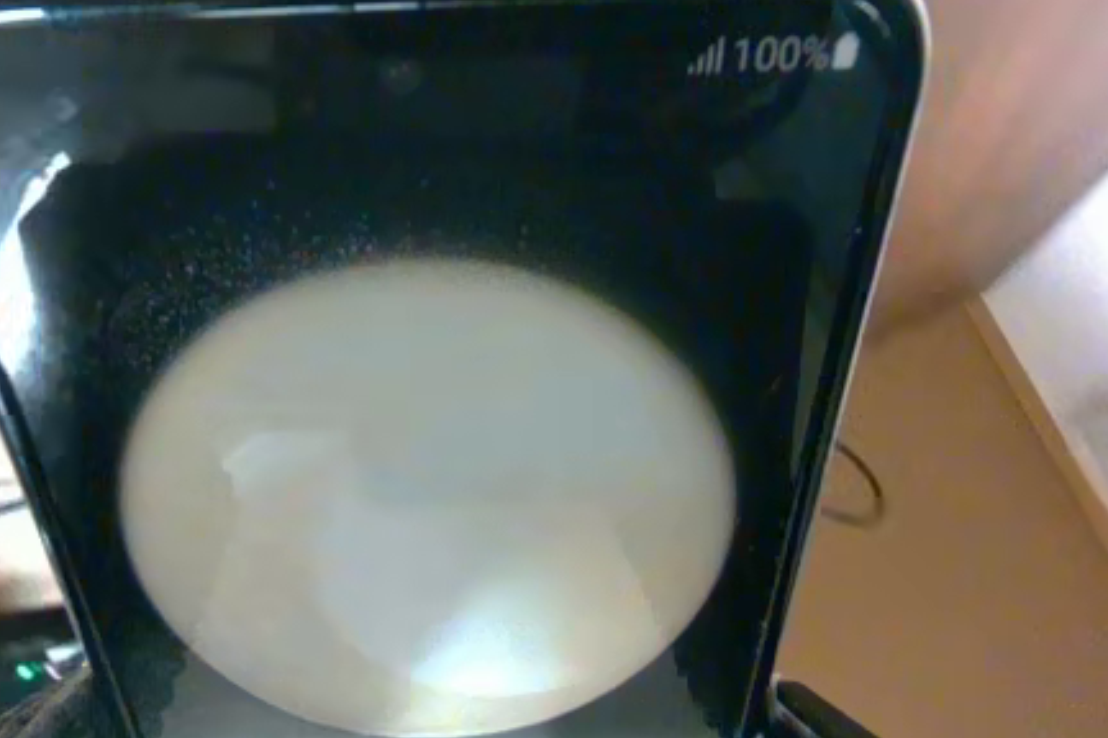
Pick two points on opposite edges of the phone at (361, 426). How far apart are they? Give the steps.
Actual span ≈ 7.2 cm
Edge pixels: (1, 426), (834, 426)
Apparent span = 834 − 1 = 833 px
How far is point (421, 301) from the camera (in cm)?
6.6
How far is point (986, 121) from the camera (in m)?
0.339
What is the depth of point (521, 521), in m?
0.075
